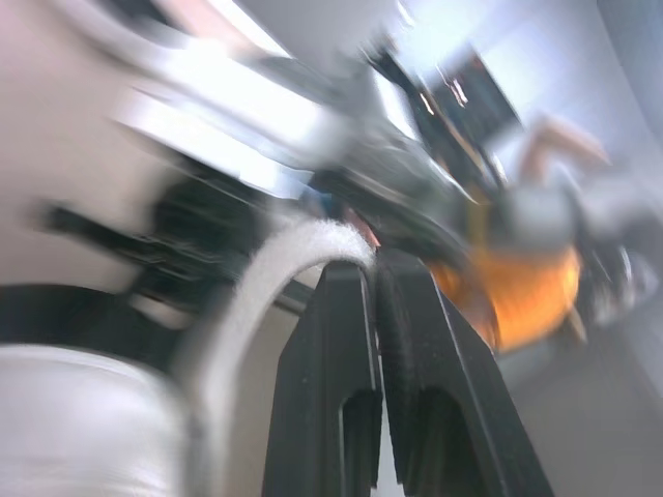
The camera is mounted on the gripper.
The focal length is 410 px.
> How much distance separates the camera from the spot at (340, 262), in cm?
8.4 centimeters
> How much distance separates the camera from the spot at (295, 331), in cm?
7.4 centimeters
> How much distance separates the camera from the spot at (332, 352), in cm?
6.1 centimeters
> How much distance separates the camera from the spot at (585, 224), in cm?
38.2 centimeters
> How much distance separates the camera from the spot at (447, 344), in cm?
6.2 centimeters
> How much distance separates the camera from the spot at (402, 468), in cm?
6.6 centimeters
